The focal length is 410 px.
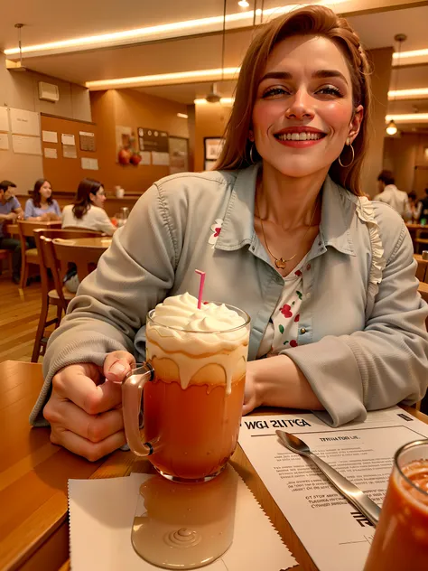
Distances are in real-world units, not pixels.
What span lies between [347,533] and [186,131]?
11884 millimetres

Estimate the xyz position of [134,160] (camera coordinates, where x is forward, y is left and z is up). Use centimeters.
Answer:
(1005, 194, 303)

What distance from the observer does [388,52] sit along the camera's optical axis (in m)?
6.22

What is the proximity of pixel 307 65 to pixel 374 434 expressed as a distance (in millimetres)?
889

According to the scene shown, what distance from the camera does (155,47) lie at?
6711mm

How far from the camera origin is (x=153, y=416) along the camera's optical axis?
0.63m

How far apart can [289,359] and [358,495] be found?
36cm

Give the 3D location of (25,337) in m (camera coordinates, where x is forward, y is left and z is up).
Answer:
(3.92, 1.78, -0.49)

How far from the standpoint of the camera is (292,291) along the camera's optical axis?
1.13 metres

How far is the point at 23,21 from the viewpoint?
600 cm

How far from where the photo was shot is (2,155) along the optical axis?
24.5 feet

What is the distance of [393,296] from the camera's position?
3.69 feet

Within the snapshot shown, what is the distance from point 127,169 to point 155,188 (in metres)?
9.45

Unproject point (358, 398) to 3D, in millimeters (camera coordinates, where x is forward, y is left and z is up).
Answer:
(895, -313, -244)

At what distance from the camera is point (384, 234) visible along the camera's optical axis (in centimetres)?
121

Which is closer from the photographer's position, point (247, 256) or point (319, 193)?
point (247, 256)

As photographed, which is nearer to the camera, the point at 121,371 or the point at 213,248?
the point at 121,371

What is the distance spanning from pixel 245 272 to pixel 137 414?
1.97 ft

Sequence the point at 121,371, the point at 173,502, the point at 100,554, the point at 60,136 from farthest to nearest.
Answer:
1. the point at 60,136
2. the point at 121,371
3. the point at 173,502
4. the point at 100,554

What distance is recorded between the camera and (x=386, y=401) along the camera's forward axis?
3.05 ft

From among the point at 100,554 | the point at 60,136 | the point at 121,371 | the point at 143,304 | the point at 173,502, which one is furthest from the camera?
the point at 60,136

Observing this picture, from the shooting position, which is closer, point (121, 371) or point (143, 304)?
point (121, 371)

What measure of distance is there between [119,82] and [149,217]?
9240mm
